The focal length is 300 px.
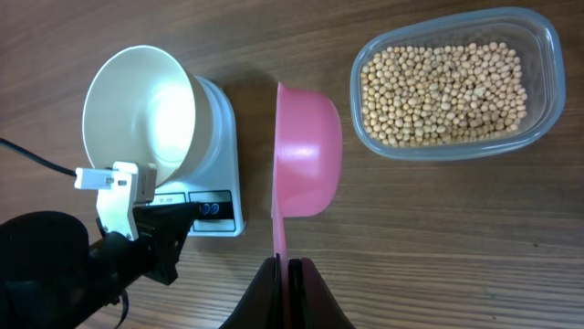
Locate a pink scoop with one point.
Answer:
(306, 156)

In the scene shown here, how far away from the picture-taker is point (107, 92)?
36.6 cm

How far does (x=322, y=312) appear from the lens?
6.0 cm

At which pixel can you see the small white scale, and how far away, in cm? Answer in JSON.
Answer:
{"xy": [224, 160], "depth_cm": 38.2}

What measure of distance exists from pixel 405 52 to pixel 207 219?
1.007 ft

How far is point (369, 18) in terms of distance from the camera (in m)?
0.346

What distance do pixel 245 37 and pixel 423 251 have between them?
1.147ft

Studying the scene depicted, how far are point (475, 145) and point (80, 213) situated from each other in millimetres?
589

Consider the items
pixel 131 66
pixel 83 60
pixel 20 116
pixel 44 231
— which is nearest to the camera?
pixel 44 231

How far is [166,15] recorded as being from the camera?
45.5cm

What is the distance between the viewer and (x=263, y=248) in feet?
1.260

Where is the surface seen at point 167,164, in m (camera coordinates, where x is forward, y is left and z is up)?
(0.395, 0.163, -0.001)

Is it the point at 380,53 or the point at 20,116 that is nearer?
the point at 380,53

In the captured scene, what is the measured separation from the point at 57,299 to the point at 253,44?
0.342m

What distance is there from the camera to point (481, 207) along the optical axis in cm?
30.1

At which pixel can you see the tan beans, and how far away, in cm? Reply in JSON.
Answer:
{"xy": [443, 82], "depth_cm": 27.7}

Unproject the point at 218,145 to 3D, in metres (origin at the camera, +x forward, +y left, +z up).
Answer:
(0.373, 0.089, 0.023)

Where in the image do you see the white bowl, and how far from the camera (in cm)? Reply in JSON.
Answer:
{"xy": [137, 109], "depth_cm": 39.9}

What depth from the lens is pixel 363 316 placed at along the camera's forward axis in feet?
1.109

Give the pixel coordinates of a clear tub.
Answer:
[545, 37]

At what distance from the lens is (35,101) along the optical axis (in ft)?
1.853

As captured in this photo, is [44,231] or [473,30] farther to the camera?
[473,30]
